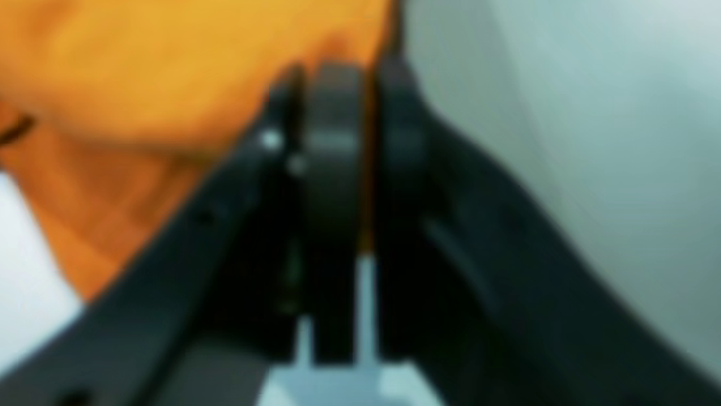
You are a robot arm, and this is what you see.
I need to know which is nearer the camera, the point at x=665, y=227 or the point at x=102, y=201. The point at x=665, y=227
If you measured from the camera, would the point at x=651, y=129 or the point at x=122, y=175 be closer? The point at x=651, y=129
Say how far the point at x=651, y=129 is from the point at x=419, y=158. 11.9cm
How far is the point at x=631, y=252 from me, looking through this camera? 18.5cm
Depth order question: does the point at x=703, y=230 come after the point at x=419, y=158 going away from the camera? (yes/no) Yes
